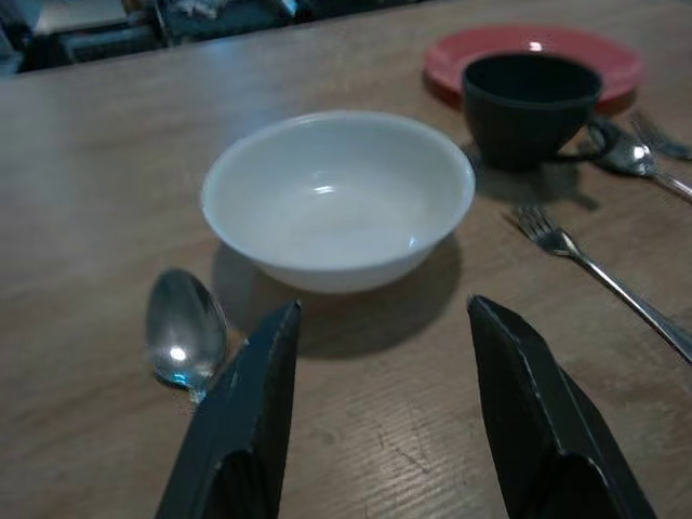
| proximity winner pixel (361, 336) vs pixel (382, 183) | pixel (361, 336) |
| distance from camera to pixel (408, 453) | 18.1 centimeters |
| pixel (267, 164) z-depth | 27.9 centimeters |
| range offset pixel (213, 293) behind pixel (343, 442) | 6.1 centimeters |
| pixel (104, 97) depth estimate | 46.8 centimeters |
